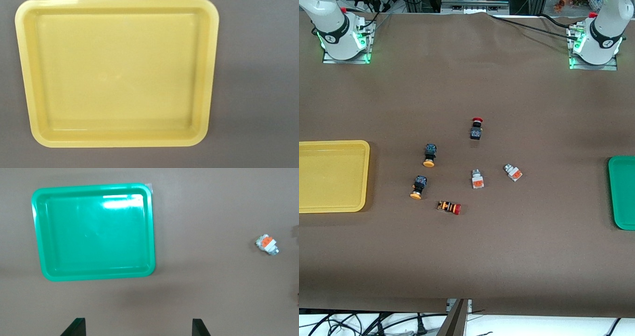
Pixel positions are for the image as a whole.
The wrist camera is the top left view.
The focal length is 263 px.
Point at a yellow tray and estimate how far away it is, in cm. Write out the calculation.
Position in the image: (117, 143)
Edges: (22, 74), (213, 71)
Apparent size = sqrt((213 - 22)**2 + (74 - 71)**2) = 191 px
Actual size ~ 33.2 cm
Depth = focal length * actual size / apparent size = 263 * 33.2 / 191 = 45.7 cm
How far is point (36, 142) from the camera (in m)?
0.53
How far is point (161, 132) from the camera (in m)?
0.52
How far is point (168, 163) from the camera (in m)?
0.55
